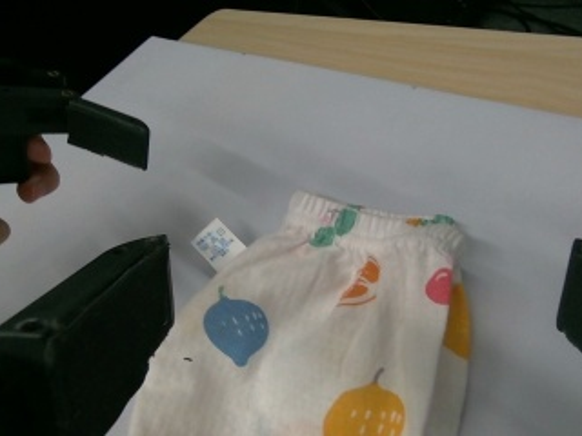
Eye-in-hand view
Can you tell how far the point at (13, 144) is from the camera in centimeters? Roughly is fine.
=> 19 centimetres
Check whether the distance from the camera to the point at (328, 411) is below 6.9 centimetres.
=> no
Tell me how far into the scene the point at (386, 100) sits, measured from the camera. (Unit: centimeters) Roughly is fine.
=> 27 centimetres
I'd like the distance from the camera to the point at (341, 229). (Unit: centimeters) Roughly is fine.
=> 19 centimetres
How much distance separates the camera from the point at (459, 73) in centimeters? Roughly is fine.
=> 29 centimetres
